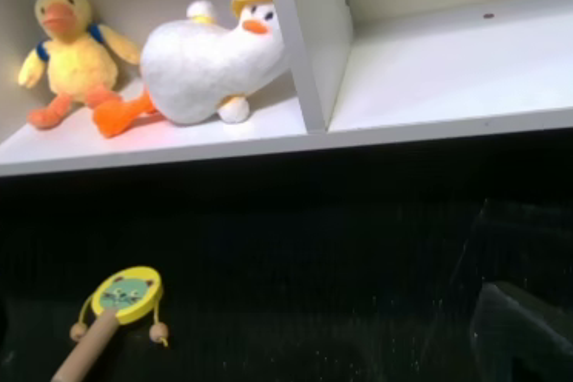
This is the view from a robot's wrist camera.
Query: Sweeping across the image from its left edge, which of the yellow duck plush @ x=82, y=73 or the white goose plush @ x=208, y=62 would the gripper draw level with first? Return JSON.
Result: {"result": "the yellow duck plush"}
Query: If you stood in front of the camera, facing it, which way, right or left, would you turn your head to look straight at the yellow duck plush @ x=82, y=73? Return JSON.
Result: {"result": "right"}
